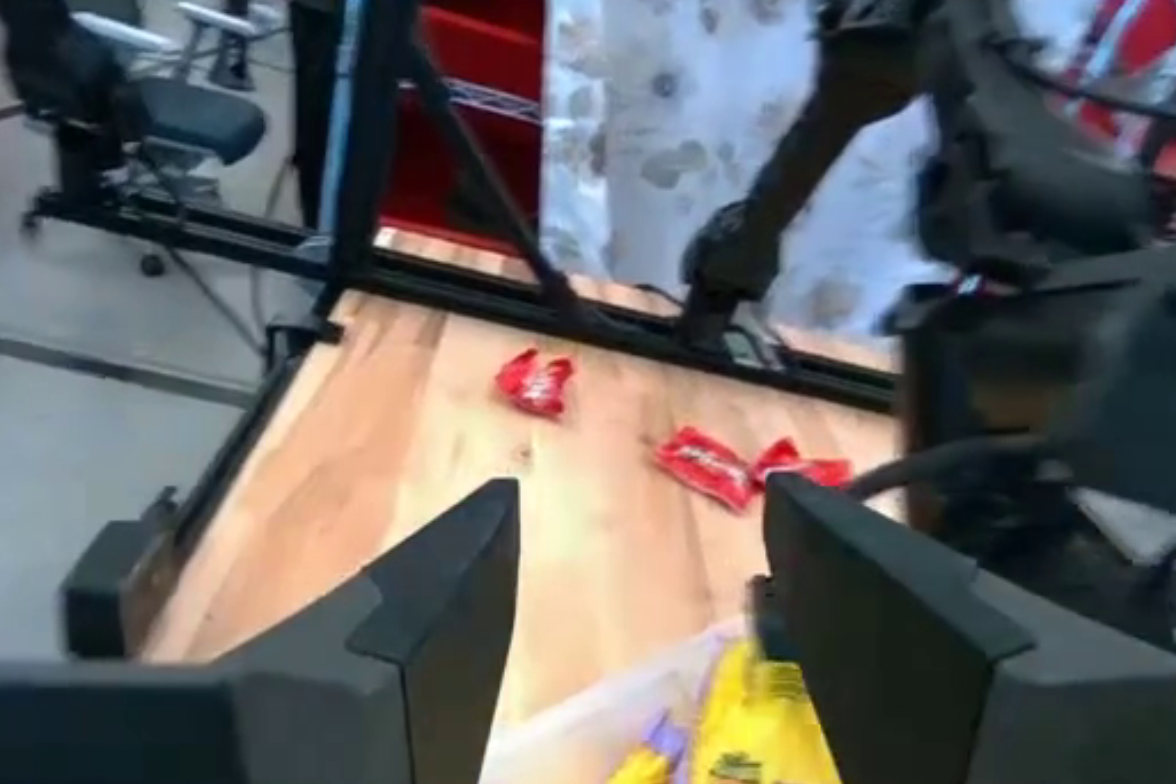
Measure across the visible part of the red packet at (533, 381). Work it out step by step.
True size ≈ 5.5 cm
Endpoints: (500, 371), (561, 389)
Size in the image = √((561 − 500)² + (389 − 371)²) = 64 px
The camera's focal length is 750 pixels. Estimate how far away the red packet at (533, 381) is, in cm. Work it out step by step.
Depth = focal length × true size ÷ size in the image = 750 × 5.5 ÷ 64 = 64.5 cm
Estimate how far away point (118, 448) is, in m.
1.590
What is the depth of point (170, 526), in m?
0.368
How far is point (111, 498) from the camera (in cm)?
146.5
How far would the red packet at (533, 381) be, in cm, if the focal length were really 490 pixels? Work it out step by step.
Depth = focal length × true size ÷ size in the image = 490 × 5.5 ÷ 64 = 42.1 cm
